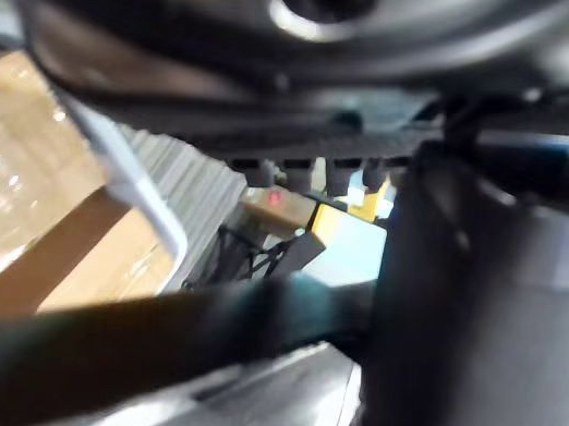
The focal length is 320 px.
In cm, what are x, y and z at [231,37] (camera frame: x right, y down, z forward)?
(-0.7, -2.4, 4.7)

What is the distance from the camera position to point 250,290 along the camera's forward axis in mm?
80

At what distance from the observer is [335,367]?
77mm

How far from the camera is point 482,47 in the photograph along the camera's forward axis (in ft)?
0.139

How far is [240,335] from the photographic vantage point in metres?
0.069

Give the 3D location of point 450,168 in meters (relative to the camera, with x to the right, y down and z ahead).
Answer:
(0.024, -0.007, 0.045)

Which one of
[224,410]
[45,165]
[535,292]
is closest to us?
[535,292]

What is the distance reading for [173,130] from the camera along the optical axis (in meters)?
0.064

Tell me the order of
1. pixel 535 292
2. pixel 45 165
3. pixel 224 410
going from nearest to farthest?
pixel 535 292
pixel 224 410
pixel 45 165

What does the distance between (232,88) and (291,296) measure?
1.97 inches

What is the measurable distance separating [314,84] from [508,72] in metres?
0.028

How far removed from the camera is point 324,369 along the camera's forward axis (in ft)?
0.250

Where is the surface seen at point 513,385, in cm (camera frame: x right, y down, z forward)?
(3.3, 2.5, 4.4)

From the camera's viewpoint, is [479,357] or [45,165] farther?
[45,165]

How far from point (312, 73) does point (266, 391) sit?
6.4 cm

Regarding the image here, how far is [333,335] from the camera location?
73mm

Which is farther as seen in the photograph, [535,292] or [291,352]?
[291,352]

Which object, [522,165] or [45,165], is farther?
[45,165]

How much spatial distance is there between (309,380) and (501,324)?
4.8 centimetres

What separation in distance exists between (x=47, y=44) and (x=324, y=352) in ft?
0.245

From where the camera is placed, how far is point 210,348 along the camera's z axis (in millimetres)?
65

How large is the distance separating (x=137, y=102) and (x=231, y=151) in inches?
0.91

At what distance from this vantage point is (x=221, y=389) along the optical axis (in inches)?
2.53
